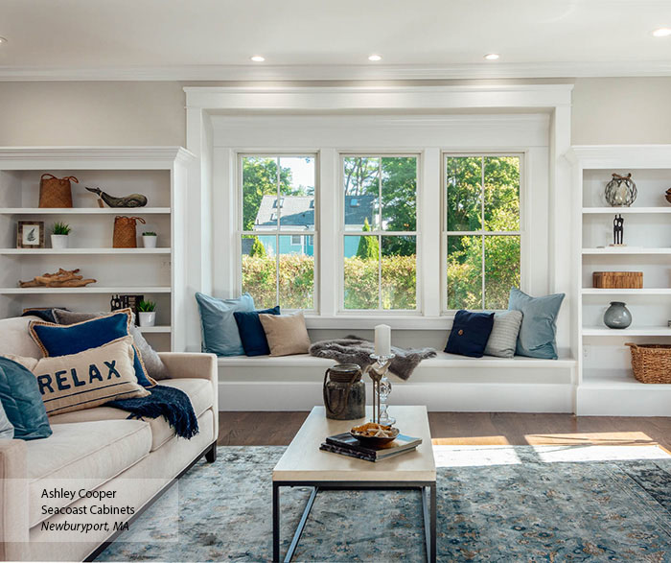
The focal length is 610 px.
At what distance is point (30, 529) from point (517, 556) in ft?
5.67

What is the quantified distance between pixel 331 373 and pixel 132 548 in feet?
3.82

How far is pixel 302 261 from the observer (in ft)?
18.1

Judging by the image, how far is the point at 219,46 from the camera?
176 inches

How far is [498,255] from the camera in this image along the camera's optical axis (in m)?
5.40

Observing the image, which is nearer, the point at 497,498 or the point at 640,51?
the point at 497,498

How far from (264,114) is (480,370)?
2822 mm

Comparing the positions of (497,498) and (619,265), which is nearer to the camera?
(497,498)

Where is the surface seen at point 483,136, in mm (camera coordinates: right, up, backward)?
(1286, 1257, -5309)

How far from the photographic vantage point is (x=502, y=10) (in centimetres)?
380

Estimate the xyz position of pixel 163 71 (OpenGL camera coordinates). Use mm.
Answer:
(-1407, 1716, -4996)

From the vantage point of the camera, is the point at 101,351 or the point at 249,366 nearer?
the point at 101,351

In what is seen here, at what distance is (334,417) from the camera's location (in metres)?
3.01

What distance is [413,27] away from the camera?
410cm

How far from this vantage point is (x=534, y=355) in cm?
487

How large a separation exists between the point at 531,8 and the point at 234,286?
3.24 meters

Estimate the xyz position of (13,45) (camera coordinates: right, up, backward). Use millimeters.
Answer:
(-2368, 1736, -4500)

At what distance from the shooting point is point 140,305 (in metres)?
4.89

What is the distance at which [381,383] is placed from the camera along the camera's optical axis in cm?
281

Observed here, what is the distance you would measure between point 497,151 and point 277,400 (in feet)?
9.36

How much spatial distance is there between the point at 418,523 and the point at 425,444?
1.20 ft
